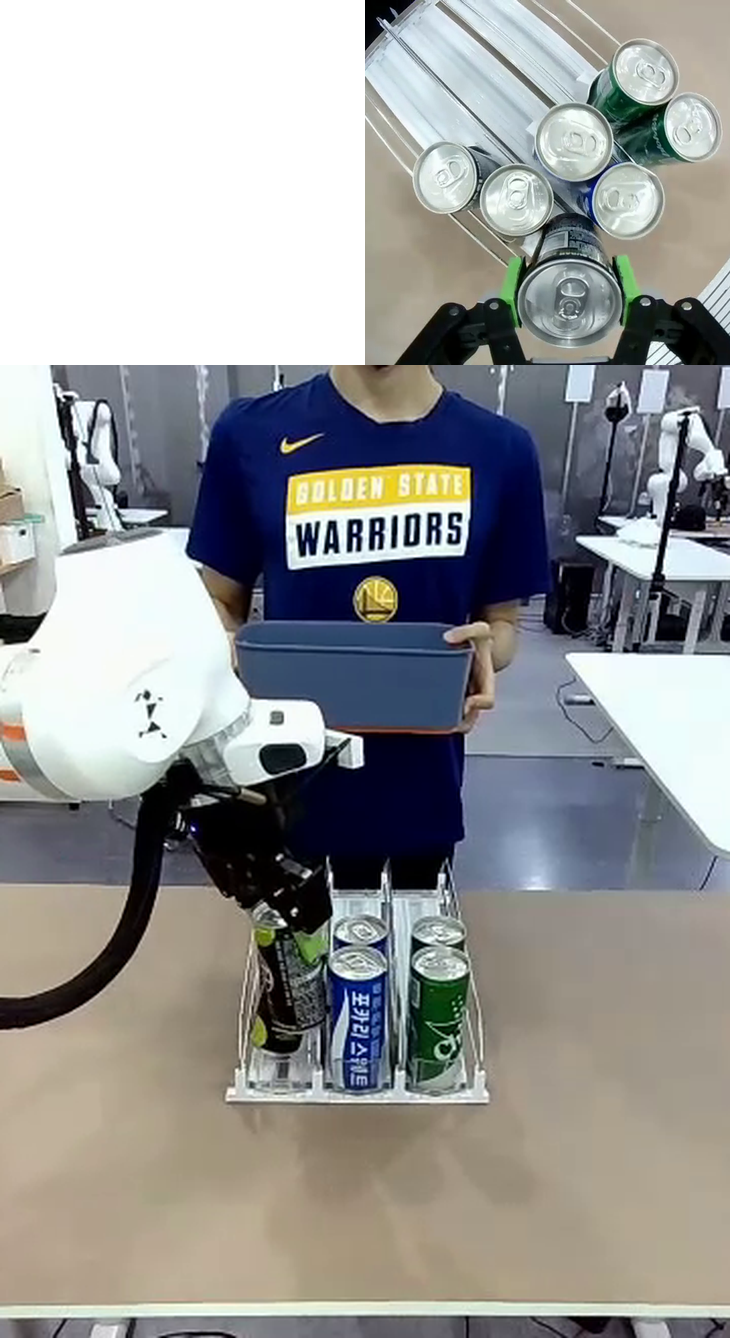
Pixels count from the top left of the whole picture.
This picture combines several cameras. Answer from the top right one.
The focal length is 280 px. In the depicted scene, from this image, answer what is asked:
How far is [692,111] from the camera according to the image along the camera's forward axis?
0.18m

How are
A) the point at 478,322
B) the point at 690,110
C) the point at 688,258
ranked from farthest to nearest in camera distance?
the point at 688,258 → the point at 690,110 → the point at 478,322

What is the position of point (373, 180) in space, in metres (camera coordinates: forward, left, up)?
(0.309, 0.230, 0.003)

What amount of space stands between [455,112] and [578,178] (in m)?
0.20

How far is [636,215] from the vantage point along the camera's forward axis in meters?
0.18

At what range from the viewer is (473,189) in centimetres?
19.2

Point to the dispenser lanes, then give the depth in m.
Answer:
(471, 68), 0.304 m

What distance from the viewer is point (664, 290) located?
0.33 metres

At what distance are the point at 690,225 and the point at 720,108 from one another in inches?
6.68

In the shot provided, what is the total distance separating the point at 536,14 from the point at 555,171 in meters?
0.25

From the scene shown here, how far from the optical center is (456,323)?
93mm

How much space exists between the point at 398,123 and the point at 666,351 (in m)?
0.64

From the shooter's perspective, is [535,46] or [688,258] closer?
[535,46]

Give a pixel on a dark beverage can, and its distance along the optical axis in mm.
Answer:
(568, 300), 113 mm

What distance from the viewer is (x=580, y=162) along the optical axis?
0.17 meters

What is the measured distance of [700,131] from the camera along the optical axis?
0.18 m

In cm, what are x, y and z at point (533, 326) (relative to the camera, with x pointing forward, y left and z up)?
(11.6, 0.7, -6.8)

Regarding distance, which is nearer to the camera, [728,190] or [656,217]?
[656,217]

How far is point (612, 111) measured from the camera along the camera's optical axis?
21.6 cm
